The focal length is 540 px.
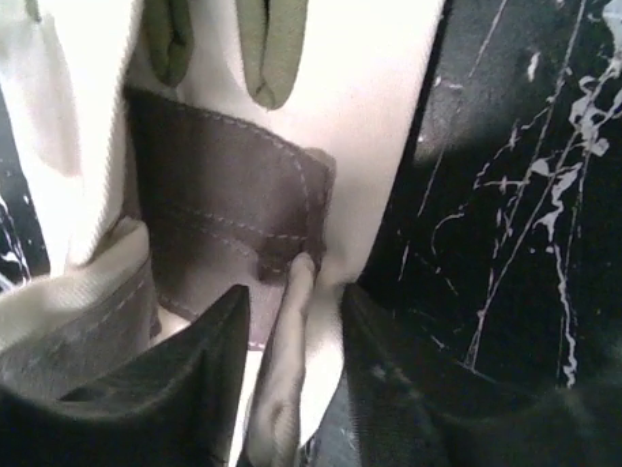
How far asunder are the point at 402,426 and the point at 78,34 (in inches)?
4.20

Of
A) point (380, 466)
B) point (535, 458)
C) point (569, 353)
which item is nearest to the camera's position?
point (535, 458)

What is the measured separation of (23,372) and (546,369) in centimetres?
11.6

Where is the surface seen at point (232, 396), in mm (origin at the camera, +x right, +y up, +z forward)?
(-19, -39, 129)

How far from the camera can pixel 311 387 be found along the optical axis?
180 millimetres

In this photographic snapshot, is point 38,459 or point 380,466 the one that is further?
point 380,466

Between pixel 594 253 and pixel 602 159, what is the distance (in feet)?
0.06

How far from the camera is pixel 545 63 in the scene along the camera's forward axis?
0.10 m

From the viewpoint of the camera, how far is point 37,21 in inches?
5.62

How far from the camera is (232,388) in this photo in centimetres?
12.9

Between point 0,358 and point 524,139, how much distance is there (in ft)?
0.37

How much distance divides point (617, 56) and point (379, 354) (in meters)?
0.07

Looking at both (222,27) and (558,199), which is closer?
(558,199)

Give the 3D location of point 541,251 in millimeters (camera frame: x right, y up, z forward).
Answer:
(48, -4, 112)

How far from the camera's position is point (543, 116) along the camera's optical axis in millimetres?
100

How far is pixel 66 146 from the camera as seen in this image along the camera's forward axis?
0.17m

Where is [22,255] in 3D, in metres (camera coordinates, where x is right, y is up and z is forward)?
(-0.162, -0.012, 0.297)

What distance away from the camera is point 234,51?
0.424 feet

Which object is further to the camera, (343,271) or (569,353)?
(343,271)

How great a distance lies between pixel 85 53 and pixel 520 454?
0.12 meters

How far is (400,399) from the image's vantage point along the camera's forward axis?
0.258ft

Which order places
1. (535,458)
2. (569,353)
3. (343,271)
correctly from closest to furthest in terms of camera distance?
(535,458), (569,353), (343,271)

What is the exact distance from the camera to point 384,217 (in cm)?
13.3
